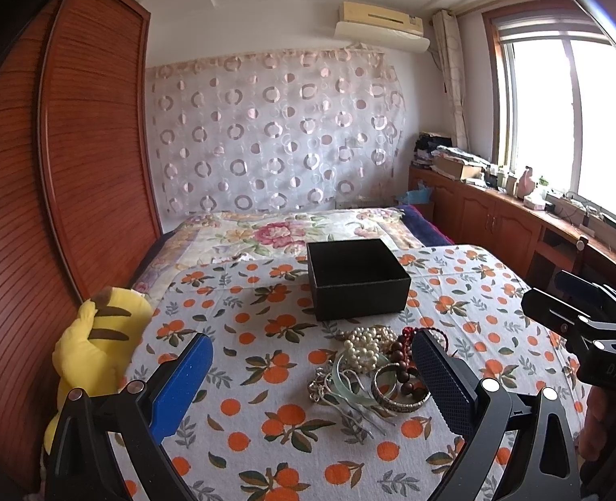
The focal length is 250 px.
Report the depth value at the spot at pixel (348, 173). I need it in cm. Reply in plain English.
Roughly 220 cm.
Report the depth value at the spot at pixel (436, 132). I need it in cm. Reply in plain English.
Roughly 208 cm.
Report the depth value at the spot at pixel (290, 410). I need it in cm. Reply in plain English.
Roughly 21 cm.
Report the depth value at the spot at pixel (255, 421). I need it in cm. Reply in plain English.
Roughly 20 cm.
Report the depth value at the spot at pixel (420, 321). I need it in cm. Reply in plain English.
Roughly 31 cm.
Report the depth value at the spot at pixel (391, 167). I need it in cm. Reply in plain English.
Roughly 220 cm.
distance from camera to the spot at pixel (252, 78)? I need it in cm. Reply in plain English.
Roughly 171 cm.
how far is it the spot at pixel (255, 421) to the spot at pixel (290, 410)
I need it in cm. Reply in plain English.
Around 4 cm, point to point.
